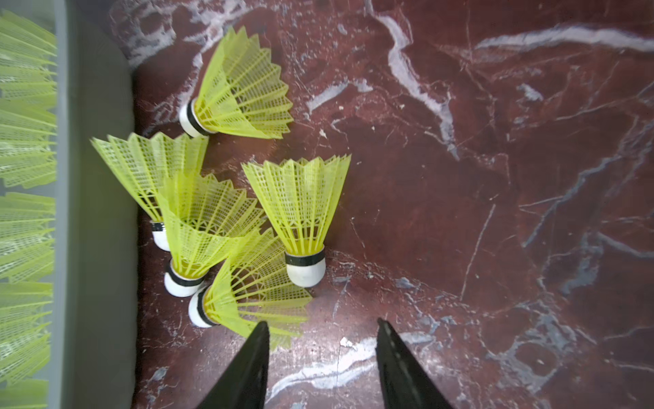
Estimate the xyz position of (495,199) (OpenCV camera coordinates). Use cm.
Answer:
(10.8, -0.3, 15.0)

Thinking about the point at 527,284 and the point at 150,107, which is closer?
the point at 527,284

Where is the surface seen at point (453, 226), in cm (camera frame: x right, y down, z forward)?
(8.3, 1.3, 15.3)

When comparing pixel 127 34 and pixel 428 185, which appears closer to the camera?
pixel 428 185

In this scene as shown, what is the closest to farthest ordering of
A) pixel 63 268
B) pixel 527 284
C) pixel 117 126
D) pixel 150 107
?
pixel 63 268
pixel 527 284
pixel 117 126
pixel 150 107

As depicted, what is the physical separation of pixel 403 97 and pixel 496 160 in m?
0.072

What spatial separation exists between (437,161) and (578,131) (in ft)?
0.274

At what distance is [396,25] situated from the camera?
16.9cm

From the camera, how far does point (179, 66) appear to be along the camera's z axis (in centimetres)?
19.6

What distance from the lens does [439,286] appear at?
0.152m

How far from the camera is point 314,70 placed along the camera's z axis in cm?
17.6

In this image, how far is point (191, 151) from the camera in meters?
0.155

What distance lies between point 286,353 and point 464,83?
215 mm

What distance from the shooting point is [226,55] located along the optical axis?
5.09 inches

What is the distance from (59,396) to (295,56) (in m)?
0.241

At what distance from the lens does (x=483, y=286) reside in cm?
14.8

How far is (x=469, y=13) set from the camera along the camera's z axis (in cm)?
16.1

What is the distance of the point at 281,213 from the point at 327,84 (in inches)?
3.97

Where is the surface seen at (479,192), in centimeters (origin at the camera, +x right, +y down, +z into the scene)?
(9.9, -0.8, 15.2)

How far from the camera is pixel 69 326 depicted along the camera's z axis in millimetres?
124

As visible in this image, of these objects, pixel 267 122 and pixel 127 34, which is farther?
pixel 127 34

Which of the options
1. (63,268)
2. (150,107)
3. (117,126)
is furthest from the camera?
(150,107)

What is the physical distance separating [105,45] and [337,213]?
0.209 m
